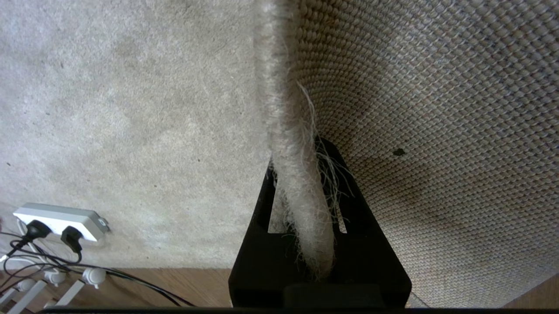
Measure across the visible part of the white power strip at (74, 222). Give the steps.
Real size ≈ 20.5 cm
Edges: (14, 212), (110, 229)
Size in the image = √((110 - 14)² + (229 - 212)²) = 97 px
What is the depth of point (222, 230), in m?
0.45
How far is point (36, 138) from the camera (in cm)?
42.6
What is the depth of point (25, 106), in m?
0.38
